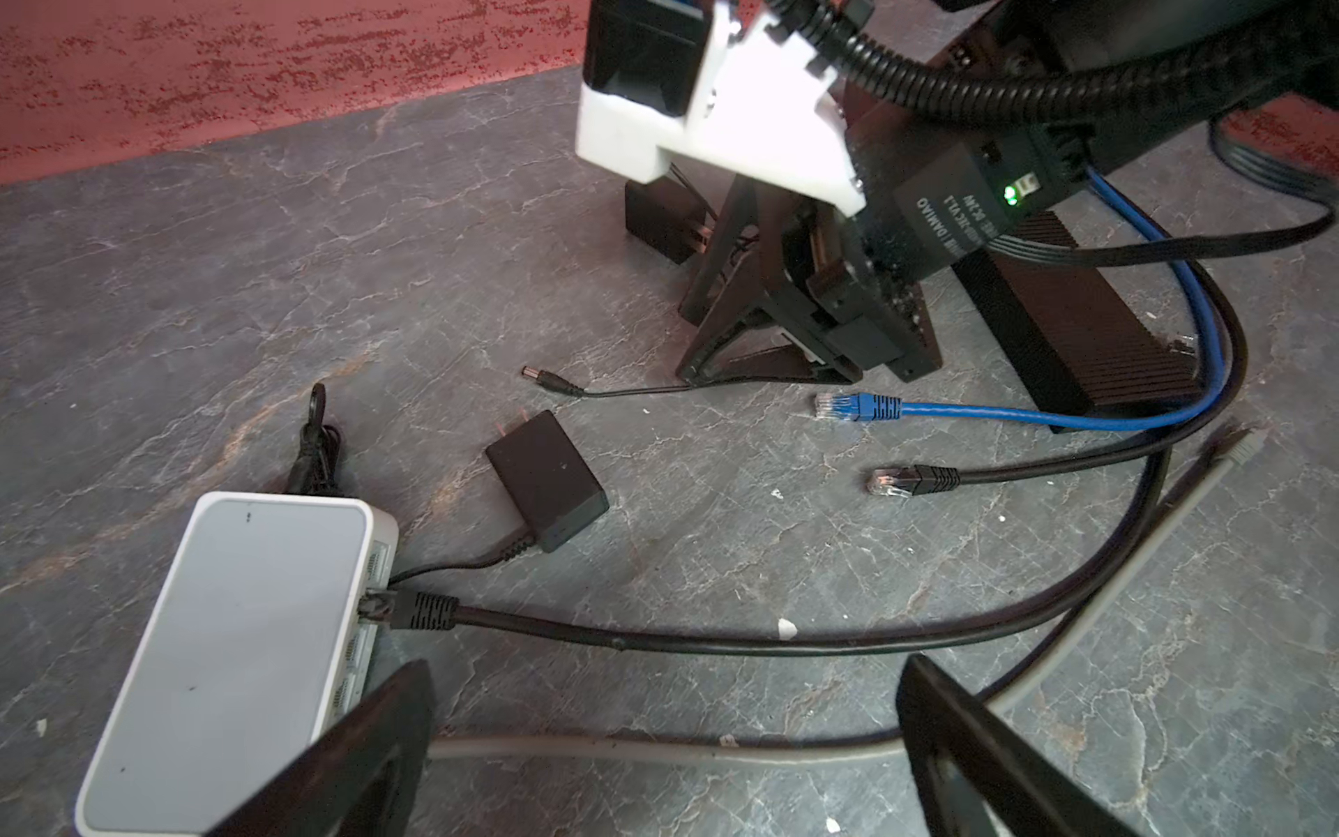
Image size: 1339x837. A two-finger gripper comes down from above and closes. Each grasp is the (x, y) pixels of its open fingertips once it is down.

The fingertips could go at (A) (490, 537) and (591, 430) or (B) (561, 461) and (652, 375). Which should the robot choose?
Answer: A

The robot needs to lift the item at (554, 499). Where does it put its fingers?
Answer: [[496, 524], [600, 456]]

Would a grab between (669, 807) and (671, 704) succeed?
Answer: No

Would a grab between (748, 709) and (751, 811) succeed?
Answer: Yes

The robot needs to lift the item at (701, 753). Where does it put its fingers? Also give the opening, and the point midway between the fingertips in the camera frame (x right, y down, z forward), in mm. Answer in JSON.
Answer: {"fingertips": [[779, 711], [788, 806]], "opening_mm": 28, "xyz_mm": [46, 124, 182]}

